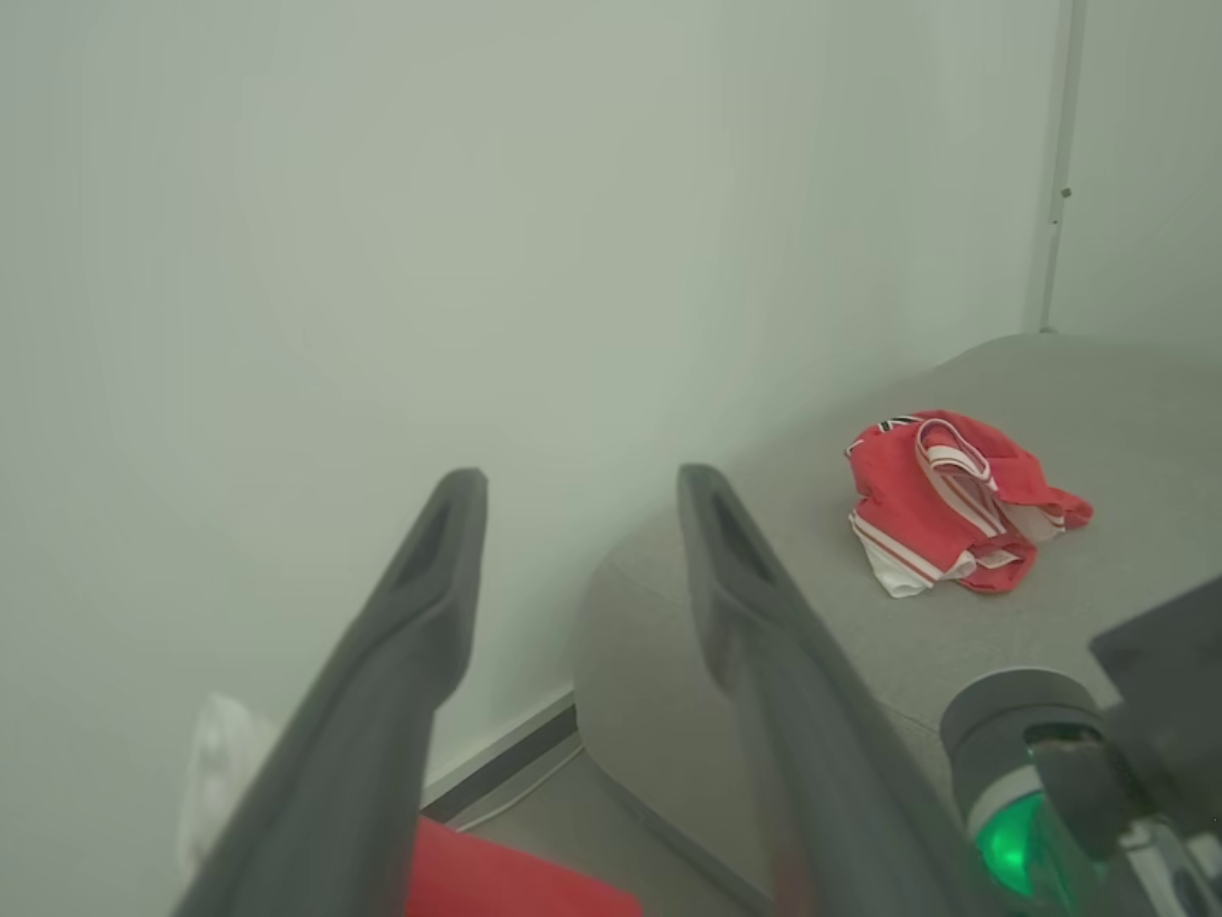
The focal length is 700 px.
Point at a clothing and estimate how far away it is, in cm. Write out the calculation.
Position in the image: (962, 506)
Edge pixels: (878, 423), (1018, 582)
Apparent span = sqrt((1018 - 878)^2 + (582 - 423)^2) = 212 px
True span ≈ 17.4 cm
Depth = focal length * true span / apparent span = 700 * 17.4 / 212 = 57.5 cm
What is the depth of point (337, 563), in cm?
64.6
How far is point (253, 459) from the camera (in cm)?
57.1
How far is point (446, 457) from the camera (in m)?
0.699
